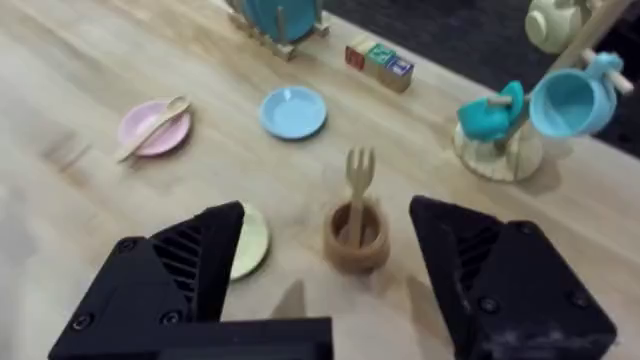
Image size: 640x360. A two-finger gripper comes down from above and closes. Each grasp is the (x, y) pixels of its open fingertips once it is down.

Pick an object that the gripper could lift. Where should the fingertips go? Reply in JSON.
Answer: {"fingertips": [[381, 96], [416, 65]]}

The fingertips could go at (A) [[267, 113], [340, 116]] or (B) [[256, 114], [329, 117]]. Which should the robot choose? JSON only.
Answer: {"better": "B", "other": "finger_hits_object"}

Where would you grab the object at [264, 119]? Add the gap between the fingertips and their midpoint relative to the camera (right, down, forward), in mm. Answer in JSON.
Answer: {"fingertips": [[256, 119], [330, 112]], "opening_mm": 90, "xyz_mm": [-38, -72, 447]}

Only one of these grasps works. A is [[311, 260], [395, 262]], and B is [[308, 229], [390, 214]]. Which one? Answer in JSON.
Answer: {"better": "B", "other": "slips"}

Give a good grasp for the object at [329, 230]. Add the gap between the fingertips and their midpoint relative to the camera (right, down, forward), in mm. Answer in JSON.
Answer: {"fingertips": [[313, 216], [381, 203]], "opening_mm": 67, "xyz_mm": [22, 34, 348]}

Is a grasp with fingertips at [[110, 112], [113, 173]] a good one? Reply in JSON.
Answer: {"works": false, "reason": "slips"}

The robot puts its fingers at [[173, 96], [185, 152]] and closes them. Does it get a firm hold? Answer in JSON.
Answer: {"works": true}

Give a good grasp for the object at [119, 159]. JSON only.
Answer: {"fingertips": [[116, 128], [178, 155]]}

